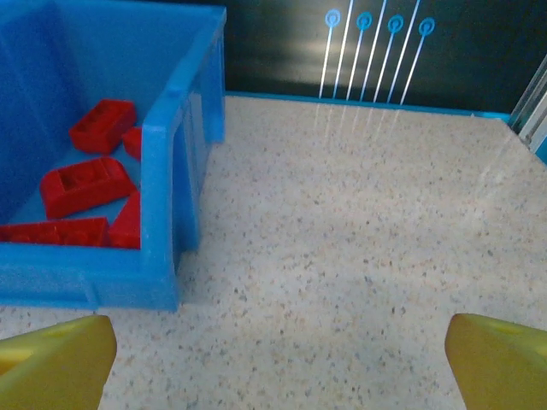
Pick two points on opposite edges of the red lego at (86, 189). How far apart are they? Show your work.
Real size ~ 3.6 cm
Edges: (78, 163), (92, 207)
Apparent size = sqrt((92 - 78)**2 + (207 - 163)**2) = 46 px
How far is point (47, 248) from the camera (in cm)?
15.8
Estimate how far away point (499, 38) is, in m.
0.387
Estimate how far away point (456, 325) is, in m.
0.089
